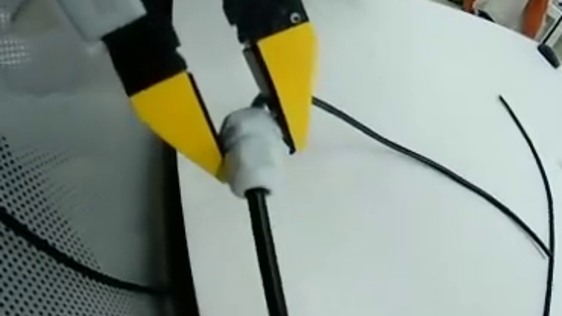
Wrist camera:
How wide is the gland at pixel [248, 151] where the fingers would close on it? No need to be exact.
Measured across, the gland at pixel [248, 151] comes to 23 millimetres.
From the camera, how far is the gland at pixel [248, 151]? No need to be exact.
Relative to the camera, the gland at pixel [248, 151] sits at a depth of 107 millimetres.
